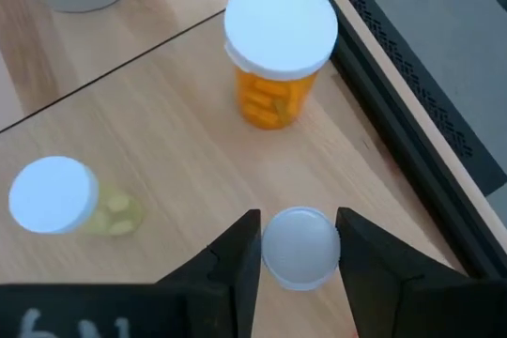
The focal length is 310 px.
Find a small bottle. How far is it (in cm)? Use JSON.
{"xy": [300, 246], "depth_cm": 9.9}
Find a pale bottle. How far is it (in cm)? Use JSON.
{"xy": [62, 199], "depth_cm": 10.2}
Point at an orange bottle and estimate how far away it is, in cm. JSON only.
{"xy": [278, 66], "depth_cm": 11.5}
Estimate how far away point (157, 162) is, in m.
0.170
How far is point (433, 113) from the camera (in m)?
0.549
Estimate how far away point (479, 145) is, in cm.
53.7
